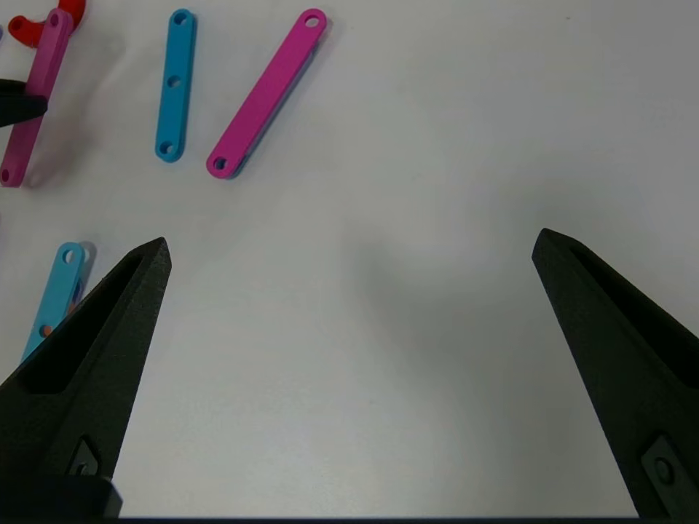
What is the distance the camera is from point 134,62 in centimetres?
34.5

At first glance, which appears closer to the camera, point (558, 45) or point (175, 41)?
point (558, 45)

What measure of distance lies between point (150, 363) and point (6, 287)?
0.422 feet

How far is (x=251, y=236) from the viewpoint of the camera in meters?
0.30

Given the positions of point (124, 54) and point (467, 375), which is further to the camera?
point (124, 54)

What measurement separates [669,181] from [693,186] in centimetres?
1.2

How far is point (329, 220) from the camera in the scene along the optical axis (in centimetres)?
29.4

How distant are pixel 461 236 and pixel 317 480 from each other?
16.0 centimetres

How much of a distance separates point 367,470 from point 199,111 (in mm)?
256

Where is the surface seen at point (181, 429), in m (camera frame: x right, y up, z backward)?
(-0.100, -0.100, -0.275)

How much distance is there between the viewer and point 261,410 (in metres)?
0.27

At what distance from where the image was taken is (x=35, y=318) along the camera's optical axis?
0.962 ft

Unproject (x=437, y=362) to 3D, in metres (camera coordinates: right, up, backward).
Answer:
(0.048, -0.056, -0.265)

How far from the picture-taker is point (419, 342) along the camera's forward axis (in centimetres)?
26.9

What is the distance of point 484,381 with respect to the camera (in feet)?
0.85

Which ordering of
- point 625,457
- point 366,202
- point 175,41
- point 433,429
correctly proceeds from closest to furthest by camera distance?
point 625,457 → point 433,429 → point 366,202 → point 175,41

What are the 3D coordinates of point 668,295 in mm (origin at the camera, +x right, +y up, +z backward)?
(166, -18, -258)

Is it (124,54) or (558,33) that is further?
(124,54)

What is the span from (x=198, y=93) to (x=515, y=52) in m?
0.21

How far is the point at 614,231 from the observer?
0.27 metres

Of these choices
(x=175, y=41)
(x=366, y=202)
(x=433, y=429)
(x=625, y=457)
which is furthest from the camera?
(x=175, y=41)

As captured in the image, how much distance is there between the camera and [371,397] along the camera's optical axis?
26.5 cm

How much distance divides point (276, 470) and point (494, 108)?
0.817 ft
